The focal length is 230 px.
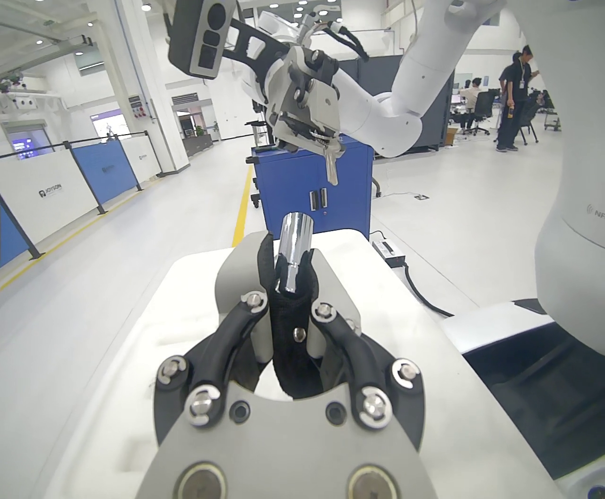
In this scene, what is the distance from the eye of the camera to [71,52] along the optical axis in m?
4.25

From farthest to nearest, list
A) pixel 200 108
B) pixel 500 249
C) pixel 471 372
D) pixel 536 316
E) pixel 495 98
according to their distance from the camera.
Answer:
1. pixel 200 108
2. pixel 495 98
3. pixel 500 249
4. pixel 536 316
5. pixel 471 372

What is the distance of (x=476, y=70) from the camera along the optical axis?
5.26m

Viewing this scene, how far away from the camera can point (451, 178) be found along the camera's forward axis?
285.1 centimetres

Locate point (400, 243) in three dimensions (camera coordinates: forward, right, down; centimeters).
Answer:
(178.0, 88.1, -8.0)

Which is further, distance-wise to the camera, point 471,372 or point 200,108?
point 200,108

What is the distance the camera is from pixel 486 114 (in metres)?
4.43

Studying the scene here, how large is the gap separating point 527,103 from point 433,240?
14.278ft

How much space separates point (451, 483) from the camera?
0.21 metres

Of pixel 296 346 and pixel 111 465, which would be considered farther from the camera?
pixel 111 465

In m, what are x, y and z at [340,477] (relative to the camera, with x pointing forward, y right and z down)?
(0.046, 0.011, 0.048)

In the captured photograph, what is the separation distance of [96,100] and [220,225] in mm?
5307

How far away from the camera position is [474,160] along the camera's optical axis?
3.38 meters

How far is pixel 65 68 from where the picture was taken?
4447mm

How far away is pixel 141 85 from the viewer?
4.40 metres

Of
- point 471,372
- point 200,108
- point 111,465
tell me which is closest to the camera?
point 111,465

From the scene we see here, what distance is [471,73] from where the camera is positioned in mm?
5299

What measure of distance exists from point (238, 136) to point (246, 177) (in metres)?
3.59

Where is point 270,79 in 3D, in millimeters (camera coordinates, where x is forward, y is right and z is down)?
(225, -19, -178)

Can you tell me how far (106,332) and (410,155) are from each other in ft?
16.26

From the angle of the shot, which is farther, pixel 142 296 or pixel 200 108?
pixel 200 108

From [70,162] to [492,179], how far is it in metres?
5.81

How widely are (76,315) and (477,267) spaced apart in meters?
2.73
